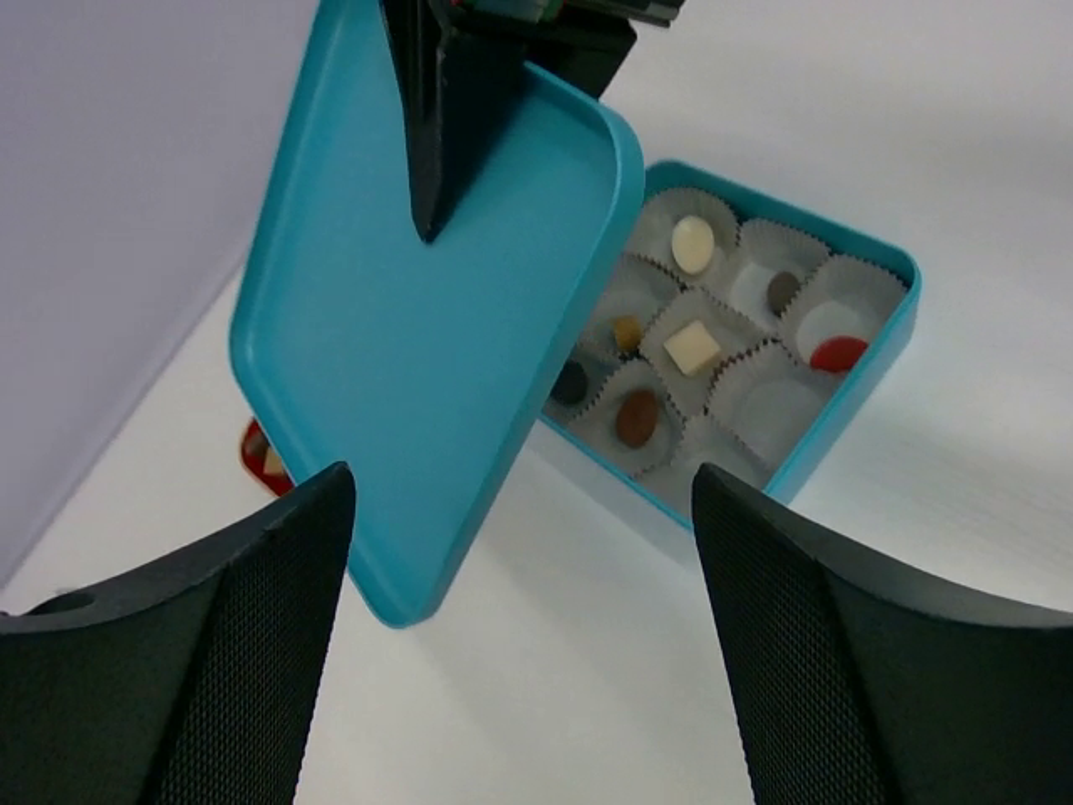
Query: Is a finger opening of 2 inches too small for the cream square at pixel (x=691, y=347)?
(A) Yes
(B) No
Result: (B)
Query: Against the teal lid, is the cream square positioned right or left in this shot?
(A) left
(B) right
Result: (B)
Query: Is the teal lid farther from the camera or closer to it than the cream square?
(A) farther
(B) closer
Result: (B)
